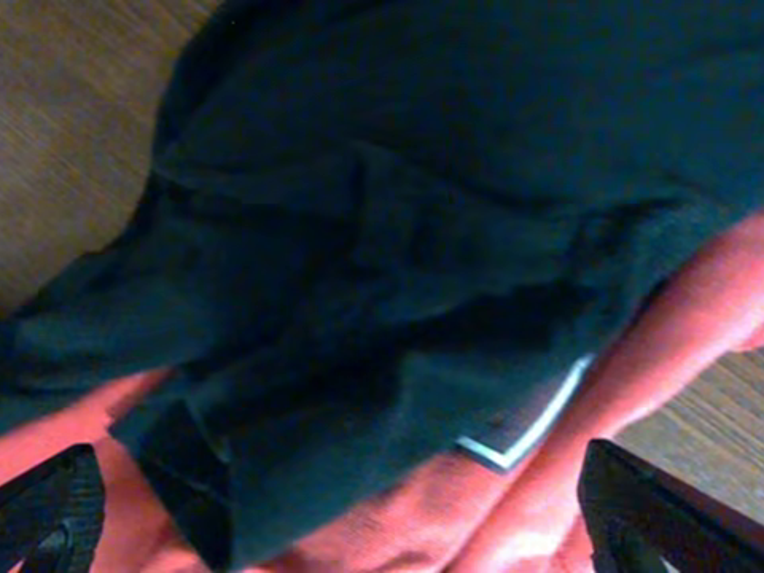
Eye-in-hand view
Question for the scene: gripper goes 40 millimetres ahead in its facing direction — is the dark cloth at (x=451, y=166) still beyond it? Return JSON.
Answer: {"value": true}
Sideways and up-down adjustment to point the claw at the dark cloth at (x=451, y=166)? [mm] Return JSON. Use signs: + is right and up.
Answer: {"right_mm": 29, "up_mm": 40}
